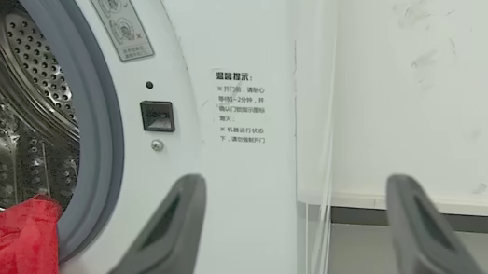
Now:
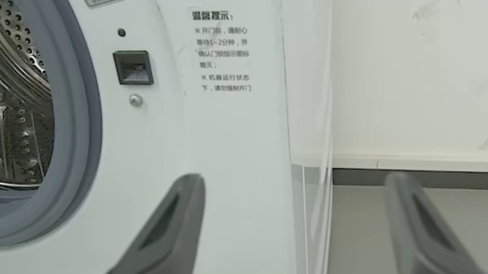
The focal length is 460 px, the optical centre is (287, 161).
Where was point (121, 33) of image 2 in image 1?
[149, 85]
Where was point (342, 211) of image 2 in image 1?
[340, 248]
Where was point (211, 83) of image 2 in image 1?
[228, 134]
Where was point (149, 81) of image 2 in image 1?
[171, 129]
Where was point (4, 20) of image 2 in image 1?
[23, 53]
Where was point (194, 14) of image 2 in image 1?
[218, 74]
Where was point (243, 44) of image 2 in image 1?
[259, 102]
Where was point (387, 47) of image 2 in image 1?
[387, 93]
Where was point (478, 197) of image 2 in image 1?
[472, 239]
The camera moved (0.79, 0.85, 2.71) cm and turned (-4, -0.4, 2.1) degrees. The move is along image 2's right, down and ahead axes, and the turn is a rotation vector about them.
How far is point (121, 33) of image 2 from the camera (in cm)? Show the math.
In image 1: (149, 85)
Lens distortion: small
With the camera's turn undone = (149, 85) rotated by (4, 0.4, -2.1) degrees = (147, 57)
Shift in x = 147 − 121 = 26 px
Pixels from centre = 147 − 287 = -140 px
Depth = (focal length × move right − pixels from centre × move ahead) / shift = (460 × 0.79 − (-140) × 2.71) / 26 = (363.4 − (-379.4)) / 26 = 742.8 / 26 = 28.6 cm
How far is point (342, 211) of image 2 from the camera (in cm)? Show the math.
In image 1: (340, 248)
Lens distortion: small
With the camera's turn undone = (340, 248) rotated by (4, 0.4, -2.1) degrees = (345, 213)
Shift in x = 345 − 342 = 3 px, too small to triangulate
Depth by eye ≈ 93.4 cm
